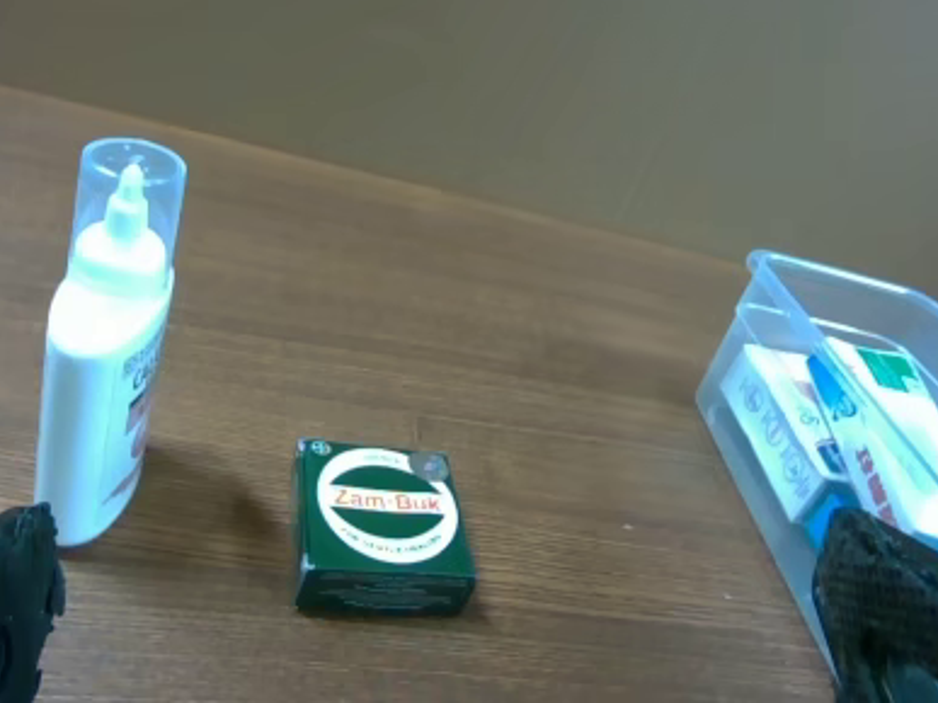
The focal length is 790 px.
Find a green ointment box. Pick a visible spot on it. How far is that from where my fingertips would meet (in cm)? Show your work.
Where the fingertips would meet: pixel (436, 547), depth ≈ 9.5 cm
Green ointment box: pixel (384, 556), depth ≈ 28.0 cm
Forward = object depth − fingertip depth = 28.0 − 9.5 = 18.5 cm
Right of the fingertips ≈ -2.1 cm
Down from the fingertips ≈ 6.9 cm
Distance = √(forward² + right² + down²) = √(18.5² + (-2.1)² + 6.9²) = 19.9 cm
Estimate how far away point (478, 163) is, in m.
0.63
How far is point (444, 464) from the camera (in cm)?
32.3
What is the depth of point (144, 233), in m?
0.23
